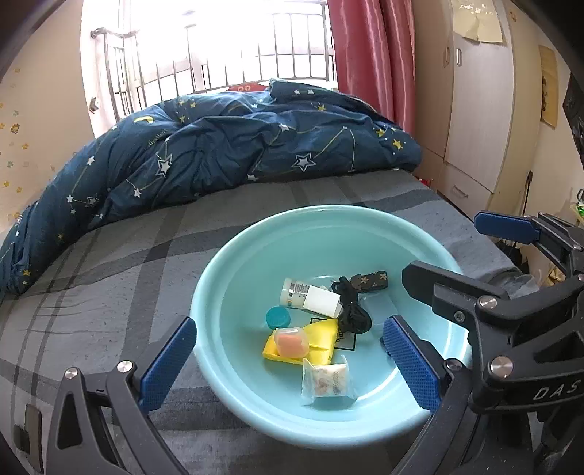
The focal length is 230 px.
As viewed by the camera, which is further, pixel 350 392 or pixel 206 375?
pixel 350 392

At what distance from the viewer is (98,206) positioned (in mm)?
470

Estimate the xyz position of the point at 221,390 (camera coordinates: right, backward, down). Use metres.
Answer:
(-0.046, -0.130, 0.095)

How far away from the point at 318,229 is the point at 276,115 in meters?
0.366

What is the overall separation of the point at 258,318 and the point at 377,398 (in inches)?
6.56

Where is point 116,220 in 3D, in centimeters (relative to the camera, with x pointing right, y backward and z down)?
(-50.0, -51.1, -9.6)

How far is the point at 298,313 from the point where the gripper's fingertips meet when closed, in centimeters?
15.7

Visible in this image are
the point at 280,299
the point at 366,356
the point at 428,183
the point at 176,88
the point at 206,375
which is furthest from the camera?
the point at 176,88

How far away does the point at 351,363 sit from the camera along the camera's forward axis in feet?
0.728

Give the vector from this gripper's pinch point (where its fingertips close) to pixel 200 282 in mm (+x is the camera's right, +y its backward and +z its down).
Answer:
(-87, -79, -6)

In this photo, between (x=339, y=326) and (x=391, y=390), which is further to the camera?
(x=339, y=326)

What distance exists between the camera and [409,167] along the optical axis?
1.836 ft

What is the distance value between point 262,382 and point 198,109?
708 millimetres

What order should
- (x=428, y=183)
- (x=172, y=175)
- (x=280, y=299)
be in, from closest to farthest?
(x=280, y=299) → (x=172, y=175) → (x=428, y=183)

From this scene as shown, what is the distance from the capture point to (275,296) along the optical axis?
0.286m

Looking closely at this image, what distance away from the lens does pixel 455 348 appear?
132 mm

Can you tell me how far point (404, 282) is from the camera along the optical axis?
98 mm

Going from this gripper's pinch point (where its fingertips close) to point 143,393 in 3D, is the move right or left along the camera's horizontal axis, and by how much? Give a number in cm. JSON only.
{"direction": "left", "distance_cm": 5.0}

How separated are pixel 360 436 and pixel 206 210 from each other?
0.499 meters

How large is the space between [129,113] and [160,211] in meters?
1.354

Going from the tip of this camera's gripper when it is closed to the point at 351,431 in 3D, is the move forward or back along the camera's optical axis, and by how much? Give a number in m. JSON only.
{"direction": "back", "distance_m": 0.029}

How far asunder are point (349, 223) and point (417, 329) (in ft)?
0.524

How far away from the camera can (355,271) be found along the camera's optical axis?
0.301m

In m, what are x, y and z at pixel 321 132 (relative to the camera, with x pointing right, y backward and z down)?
(0.081, -0.482, -0.290)

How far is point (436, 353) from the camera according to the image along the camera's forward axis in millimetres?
72

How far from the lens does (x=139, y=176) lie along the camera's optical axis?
44.2 cm

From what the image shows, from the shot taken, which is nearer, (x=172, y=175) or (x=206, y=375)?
(x=206, y=375)
